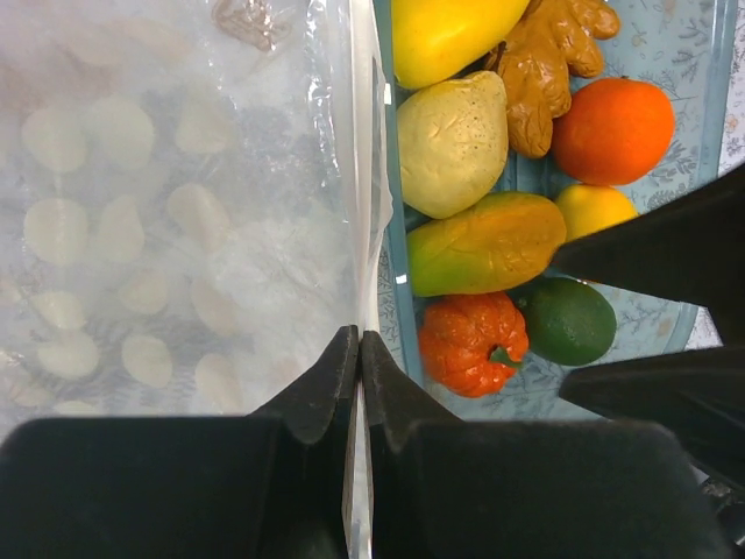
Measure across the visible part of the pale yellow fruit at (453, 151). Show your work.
True size ~ 7.3 cm
Opposite edges: (450, 81), (457, 212)
Apparent size = sqrt((457 - 450)**2 + (212 - 81)**2) = 131 px
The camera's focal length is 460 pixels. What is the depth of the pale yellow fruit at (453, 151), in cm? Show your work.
Distance = focal length * true size / apparent size = 460 * 7.3 / 131 = 25.6 cm
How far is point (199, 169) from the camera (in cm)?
26.7
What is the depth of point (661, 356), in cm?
15.1
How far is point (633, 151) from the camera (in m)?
0.29
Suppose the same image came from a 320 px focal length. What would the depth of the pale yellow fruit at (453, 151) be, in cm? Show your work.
Distance = focal length * true size / apparent size = 320 * 7.3 / 131 = 17.8 cm
